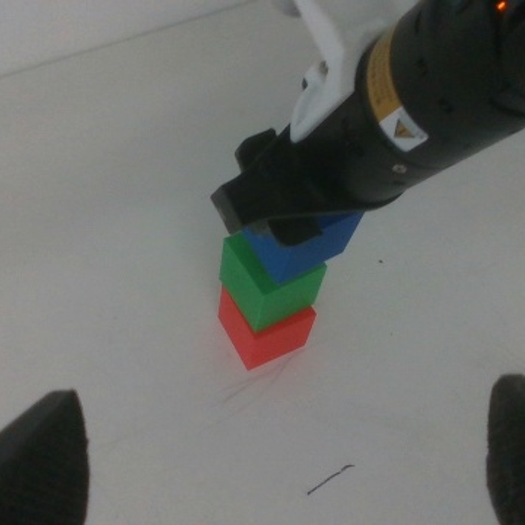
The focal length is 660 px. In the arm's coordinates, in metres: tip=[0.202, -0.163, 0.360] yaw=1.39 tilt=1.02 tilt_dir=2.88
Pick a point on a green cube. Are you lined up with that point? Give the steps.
Green cube: at (260, 277)
Going straight down, the gripper lands: below the image
Error right in the image ≈ 0.017 m
Error up in the image ≈ 0.200 m
Image right, in the arm's axes = (cos(yaw), sin(yaw)) = (cos(1.39), sin(1.39)) = (0.180, 0.984)
Image up, in the arm's axes = (-sin(yaw), cos(yaw)) = (-0.984, 0.180)
Move = error right · image right + error up · image up = 0.017 · (0.180, 0.984) + 0.200 · (-0.984, 0.180) = (-0.194, 0.053) m
Goal = tip + move = (0.202, -0.163) + (-0.194, 0.053) = (0.008, -0.110) m
Length of the move = √((-0.194)² + 0.053²) = 0.201 m
Lined up (within 0.02 m)? 0.201 ≥ 0.02, so no
